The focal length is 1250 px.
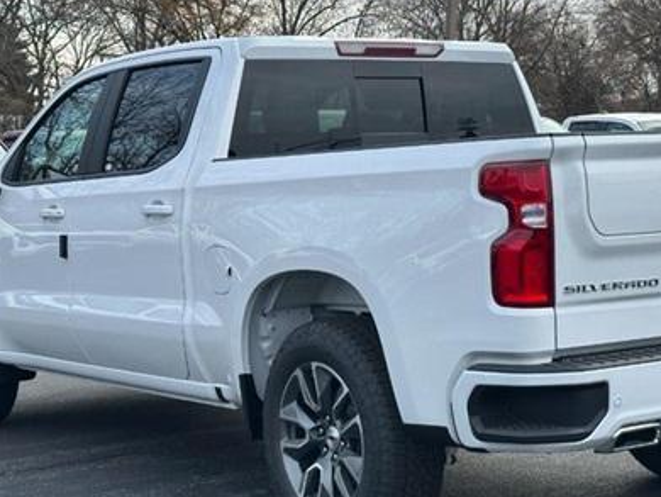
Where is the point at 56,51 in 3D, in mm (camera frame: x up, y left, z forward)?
(6753, 9385, 43861)

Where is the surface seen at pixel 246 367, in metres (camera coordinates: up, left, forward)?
(-0.47, 0.33, 5.03)

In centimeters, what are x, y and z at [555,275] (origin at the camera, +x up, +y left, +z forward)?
(-8, -69, 382)

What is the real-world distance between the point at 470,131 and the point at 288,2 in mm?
43318

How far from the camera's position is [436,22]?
48.0 meters

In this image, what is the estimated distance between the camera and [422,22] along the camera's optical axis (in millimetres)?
47595

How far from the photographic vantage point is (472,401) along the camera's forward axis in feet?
12.9

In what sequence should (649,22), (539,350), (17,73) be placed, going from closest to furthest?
(539,350)
(17,73)
(649,22)

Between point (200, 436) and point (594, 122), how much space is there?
11925mm

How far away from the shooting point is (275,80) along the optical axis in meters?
5.56

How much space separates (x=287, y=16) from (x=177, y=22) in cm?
501

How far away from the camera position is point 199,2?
45173 mm

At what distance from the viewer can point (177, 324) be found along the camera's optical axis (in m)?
5.34

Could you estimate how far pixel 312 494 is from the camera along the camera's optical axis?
4.71 m

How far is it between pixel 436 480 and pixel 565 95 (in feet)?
153

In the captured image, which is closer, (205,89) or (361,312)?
(361,312)

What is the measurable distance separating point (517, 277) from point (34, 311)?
10.8ft

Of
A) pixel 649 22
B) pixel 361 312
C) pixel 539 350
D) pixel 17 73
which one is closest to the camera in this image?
pixel 539 350

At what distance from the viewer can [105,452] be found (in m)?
6.66

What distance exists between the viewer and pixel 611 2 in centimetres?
5242

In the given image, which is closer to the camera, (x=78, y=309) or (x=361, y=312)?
(x=361, y=312)

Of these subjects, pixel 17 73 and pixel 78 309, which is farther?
pixel 17 73

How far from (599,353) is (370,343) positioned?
35.1 inches
